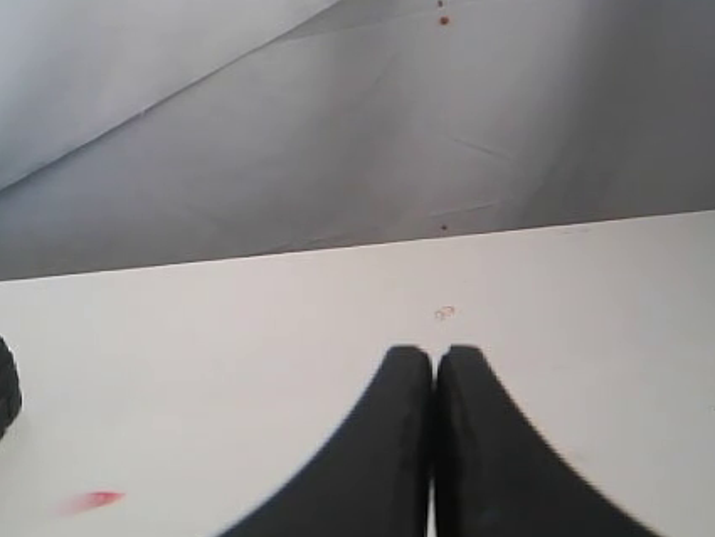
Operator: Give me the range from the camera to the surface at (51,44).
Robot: Roughly 98.2 cm
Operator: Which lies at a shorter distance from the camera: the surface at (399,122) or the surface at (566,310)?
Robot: The surface at (566,310)
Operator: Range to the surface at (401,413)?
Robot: Roughly 9.5 cm
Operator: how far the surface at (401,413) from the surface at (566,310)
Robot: Roughly 52.8 cm
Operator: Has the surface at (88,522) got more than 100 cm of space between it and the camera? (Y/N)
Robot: N
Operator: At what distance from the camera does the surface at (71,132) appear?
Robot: Roughly 102.8 cm
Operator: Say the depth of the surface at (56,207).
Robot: Roughly 107.4 cm
